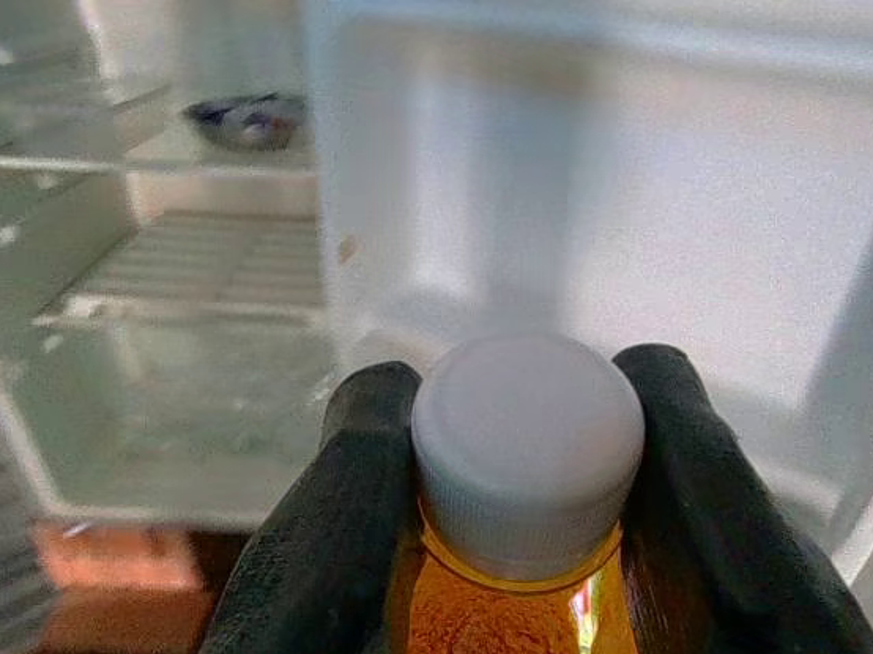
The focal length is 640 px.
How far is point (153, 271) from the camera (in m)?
0.747
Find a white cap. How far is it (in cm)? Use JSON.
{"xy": [527, 424], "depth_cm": 7.4}
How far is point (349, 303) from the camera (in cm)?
41.8
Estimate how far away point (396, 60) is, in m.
0.363
